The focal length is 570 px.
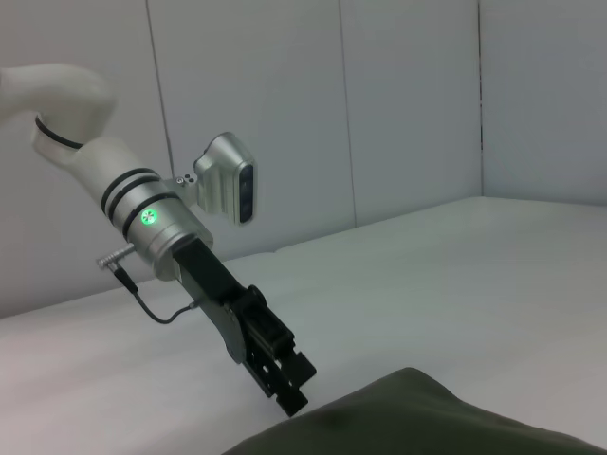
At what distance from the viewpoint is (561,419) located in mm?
449

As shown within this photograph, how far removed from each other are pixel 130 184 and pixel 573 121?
975mm

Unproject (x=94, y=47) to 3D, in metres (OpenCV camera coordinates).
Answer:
(-0.326, -0.277, 0.883)

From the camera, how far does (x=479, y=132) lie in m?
1.37

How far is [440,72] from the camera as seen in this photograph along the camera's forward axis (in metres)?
1.28

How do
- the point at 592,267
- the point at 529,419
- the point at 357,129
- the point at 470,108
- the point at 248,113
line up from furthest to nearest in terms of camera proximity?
the point at 470,108
the point at 357,129
the point at 248,113
the point at 592,267
the point at 529,419

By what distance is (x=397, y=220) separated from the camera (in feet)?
4.06

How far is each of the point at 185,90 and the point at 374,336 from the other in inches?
22.02

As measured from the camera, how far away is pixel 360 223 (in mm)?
1226

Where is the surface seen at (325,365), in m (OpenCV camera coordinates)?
(0.017, 0.137, 0.580)

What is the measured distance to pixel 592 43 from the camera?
3.611 feet

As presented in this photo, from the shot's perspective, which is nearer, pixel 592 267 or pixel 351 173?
pixel 592 267

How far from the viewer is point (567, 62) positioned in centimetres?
115.2

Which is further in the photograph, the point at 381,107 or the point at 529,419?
the point at 381,107

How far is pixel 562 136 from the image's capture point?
3.925 ft

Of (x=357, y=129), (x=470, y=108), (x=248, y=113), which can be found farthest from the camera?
(x=470, y=108)

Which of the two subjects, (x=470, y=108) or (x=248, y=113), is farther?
(x=470, y=108)

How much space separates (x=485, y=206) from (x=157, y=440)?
3.224ft

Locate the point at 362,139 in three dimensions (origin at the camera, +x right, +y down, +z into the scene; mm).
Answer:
(112, -188, 1198)

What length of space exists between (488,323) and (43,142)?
1.616 feet

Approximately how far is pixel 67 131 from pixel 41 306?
0.48m

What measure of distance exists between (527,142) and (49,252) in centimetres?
98.2

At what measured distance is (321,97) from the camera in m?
1.13
